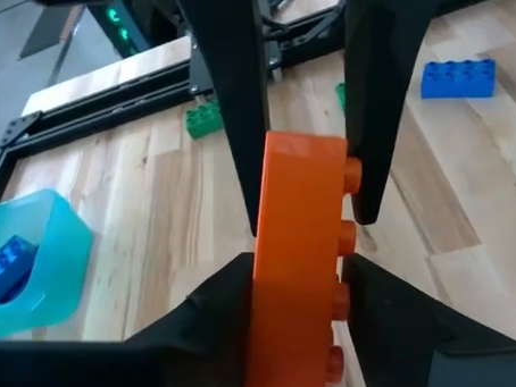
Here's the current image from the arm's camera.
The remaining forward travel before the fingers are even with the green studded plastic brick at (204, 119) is 34.9 centimetres.
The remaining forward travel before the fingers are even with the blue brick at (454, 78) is 27.4 centimetres.
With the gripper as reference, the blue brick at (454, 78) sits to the right.
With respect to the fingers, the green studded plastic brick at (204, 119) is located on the left.
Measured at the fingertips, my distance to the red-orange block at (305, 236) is 2.3 centimetres.
